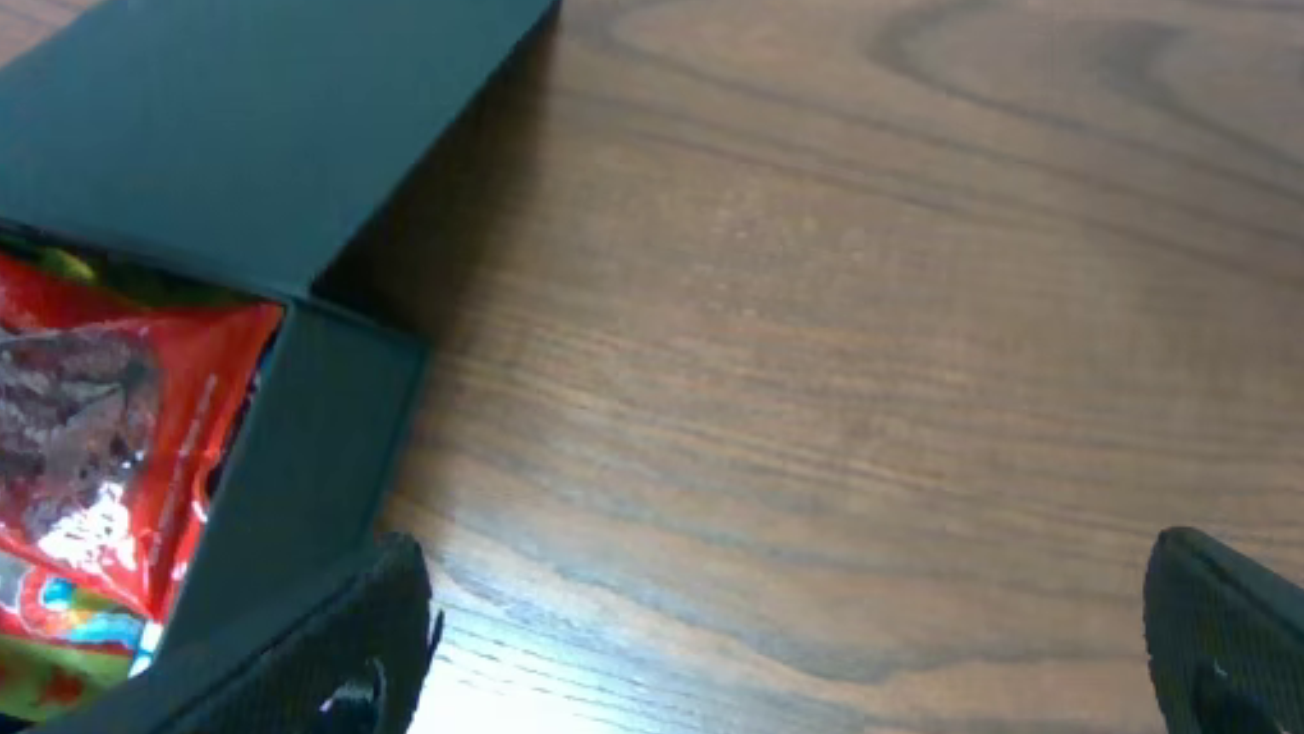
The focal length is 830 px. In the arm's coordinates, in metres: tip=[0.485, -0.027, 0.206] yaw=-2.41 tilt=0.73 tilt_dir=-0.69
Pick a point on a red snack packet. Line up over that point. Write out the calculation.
Red snack packet: pixel (103, 377)
Where the gripper would land: (854, 558)
Error right in the image ≈ -0.246 m
Error up in the image ≈ 0.057 m
Image right, in the arm's axes = (cos(yaw), sin(yaw)) = (cos(-2.41), sin(-2.41)) = (-0.744, -0.668)
Image up, in the arm's axes = (-sin(yaw), cos(yaw)) = (0.668, -0.744)
Move = error right × image right + error up × image up = -0.246 × (-0.744, -0.668) + 0.057 × (0.668, -0.744) = (0.221, 0.122) m
New position = tip + move = (0.485, -0.027) + (0.221, 0.122) = (0.706, 0.095) m
Length of the move = √(0.221² + 0.122²) = 0.252 m
Already lined up (within 0.02 m)? 0.252 ≥ 0.02, so no
